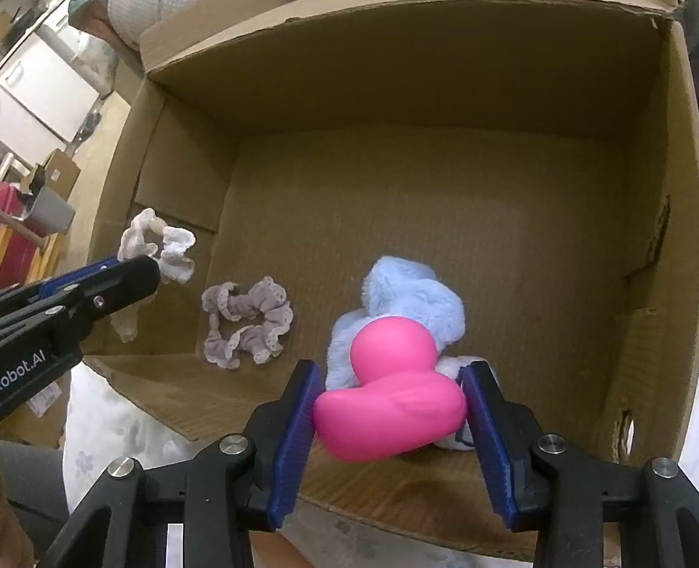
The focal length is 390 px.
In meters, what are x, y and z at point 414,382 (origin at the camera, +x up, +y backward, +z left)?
(-0.027, -0.101, -0.017)

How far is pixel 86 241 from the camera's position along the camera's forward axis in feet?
4.52

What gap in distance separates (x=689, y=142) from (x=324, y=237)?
0.20 m

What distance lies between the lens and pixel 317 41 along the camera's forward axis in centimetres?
15.1

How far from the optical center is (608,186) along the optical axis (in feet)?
0.54

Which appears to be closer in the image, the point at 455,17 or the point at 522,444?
the point at 522,444

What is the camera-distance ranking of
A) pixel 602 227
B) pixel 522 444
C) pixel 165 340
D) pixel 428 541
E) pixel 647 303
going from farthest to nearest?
pixel 165 340 → pixel 602 227 → pixel 647 303 → pixel 428 541 → pixel 522 444

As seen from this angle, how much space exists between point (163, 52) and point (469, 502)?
299 millimetres

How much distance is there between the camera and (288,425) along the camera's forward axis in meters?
0.09

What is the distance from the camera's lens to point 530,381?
0.17 metres

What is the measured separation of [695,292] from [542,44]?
0.11 meters

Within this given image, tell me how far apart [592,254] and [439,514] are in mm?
143

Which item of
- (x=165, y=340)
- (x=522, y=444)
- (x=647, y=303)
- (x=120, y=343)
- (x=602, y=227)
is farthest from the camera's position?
(x=165, y=340)

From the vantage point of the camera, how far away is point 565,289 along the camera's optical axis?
0.17 m

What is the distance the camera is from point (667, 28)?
0.08 meters

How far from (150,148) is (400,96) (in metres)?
0.16

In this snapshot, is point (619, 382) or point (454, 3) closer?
point (454, 3)

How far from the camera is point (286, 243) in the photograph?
0.818 ft

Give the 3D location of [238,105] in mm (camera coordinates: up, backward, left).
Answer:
(116, -229, 76)

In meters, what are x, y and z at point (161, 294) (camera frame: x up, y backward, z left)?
(-0.008, -0.243, 0.129)

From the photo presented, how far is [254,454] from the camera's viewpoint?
0.08 metres
